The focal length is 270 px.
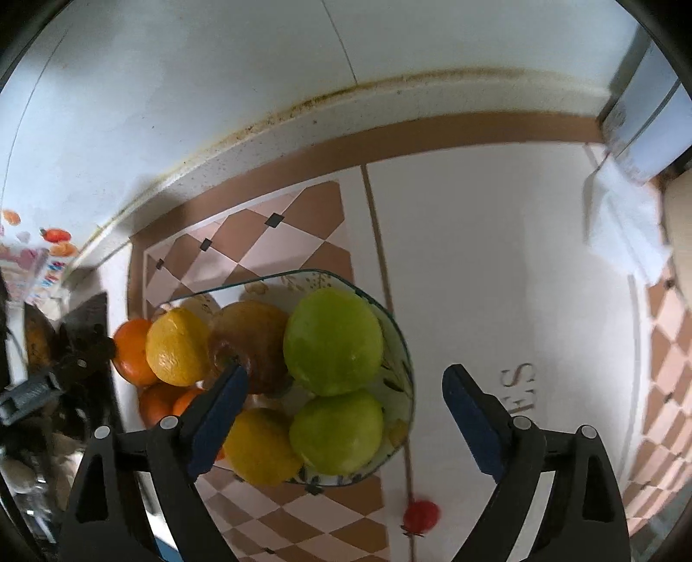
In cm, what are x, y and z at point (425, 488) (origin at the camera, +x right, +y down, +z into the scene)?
(6.5, 15.5, 16.5)

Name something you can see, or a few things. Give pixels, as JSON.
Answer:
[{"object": "clear glass bowl", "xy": [396, 335]}]

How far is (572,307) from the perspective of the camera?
0.15 metres

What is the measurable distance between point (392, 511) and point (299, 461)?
102 mm

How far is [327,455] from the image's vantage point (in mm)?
133

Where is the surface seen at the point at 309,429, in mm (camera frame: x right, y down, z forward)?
(-20, 77, 138)

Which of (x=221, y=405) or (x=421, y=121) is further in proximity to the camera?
(x=421, y=121)

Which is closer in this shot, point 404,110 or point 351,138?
point 404,110

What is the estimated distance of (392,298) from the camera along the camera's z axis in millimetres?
187

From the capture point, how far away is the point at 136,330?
18.0cm

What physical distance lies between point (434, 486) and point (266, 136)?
0.32 m

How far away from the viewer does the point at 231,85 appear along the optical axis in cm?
13.5

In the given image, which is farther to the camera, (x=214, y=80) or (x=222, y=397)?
(x=214, y=80)

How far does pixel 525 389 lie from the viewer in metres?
0.15

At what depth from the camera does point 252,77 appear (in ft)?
0.44

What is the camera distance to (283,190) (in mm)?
219

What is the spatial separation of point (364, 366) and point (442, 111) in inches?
8.29

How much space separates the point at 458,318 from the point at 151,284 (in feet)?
1.07
